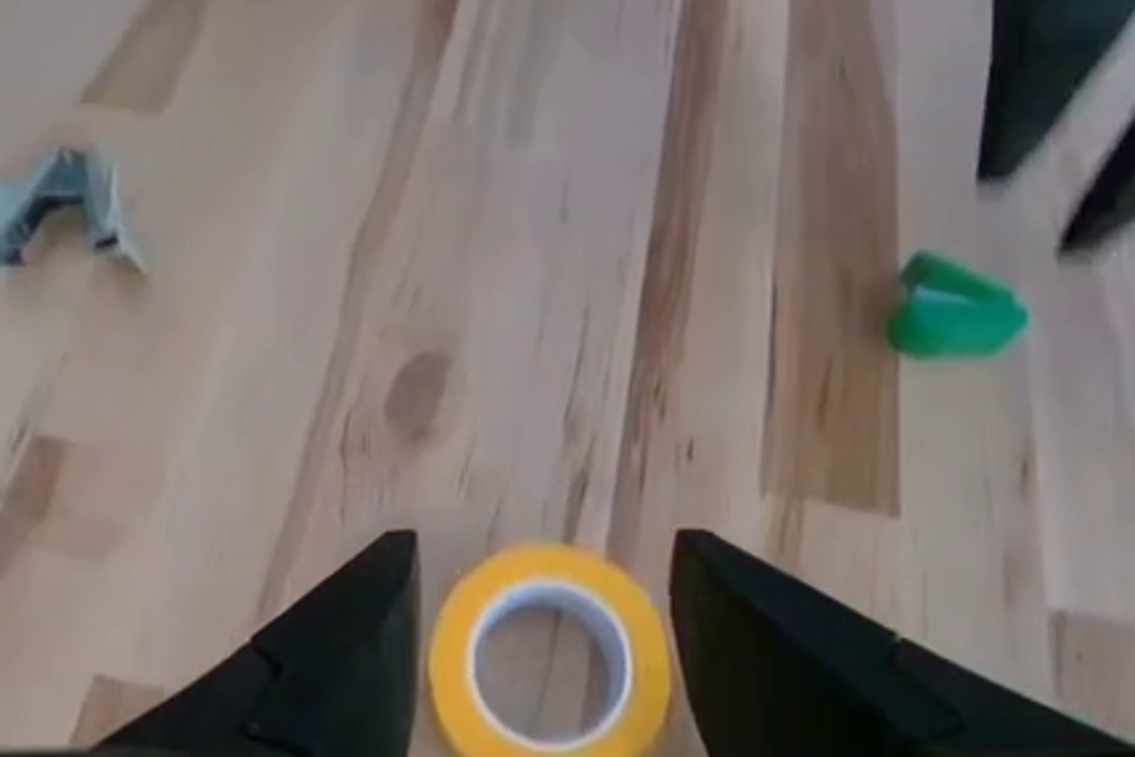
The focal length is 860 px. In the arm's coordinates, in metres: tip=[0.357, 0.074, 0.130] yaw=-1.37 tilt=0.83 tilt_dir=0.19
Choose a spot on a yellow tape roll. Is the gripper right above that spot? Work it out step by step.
Yellow tape roll: at (546, 668)
Where the gripper would land: (506, 719)
Offset right in the image ≈ 0.012 m
Offset up in the image ≈ 0.014 m
Image right, in the arm's axes = (cos(yaw), sin(yaw)) = (cos(-1.37), sin(-1.37)) = (0.199, -0.980)
Image up, in the arm's axes = (-sin(yaw), cos(yaw)) = (0.980, 0.199)
Move = offset right × image right + offset up × image up = 0.012 × (0.199, -0.980) + 0.014 × (0.980, 0.199) = (0.016, -0.009) m
New position = tip + move = (0.357, 0.074) + (0.016, -0.009) = (0.373, 0.065) m
Distance to move = √(0.016² + (-0.009)²) = 0.018 m
Lined up (within 0.02 m)? 0.018 < 0.02, so yes
